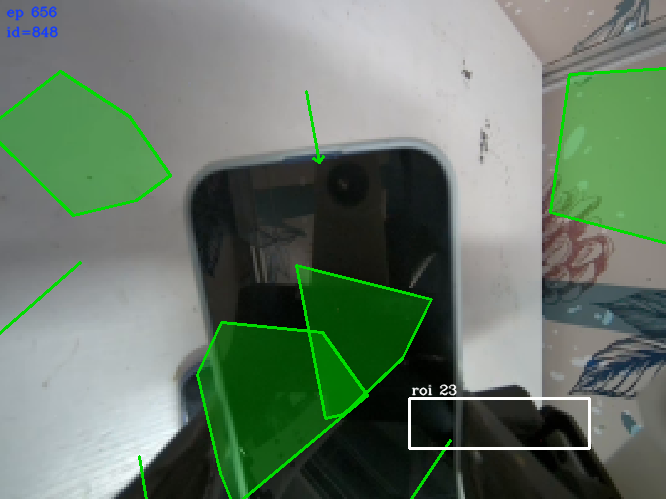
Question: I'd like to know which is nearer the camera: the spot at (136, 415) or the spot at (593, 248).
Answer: The spot at (136, 415).

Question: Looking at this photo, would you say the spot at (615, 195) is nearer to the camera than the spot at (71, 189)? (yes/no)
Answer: No.

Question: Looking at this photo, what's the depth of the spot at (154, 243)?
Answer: ~149 mm.

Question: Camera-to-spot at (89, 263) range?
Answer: ~134 mm.

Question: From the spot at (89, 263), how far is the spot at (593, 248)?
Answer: ~773 mm.

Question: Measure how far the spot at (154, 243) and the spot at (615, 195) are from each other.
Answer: ~757 mm.

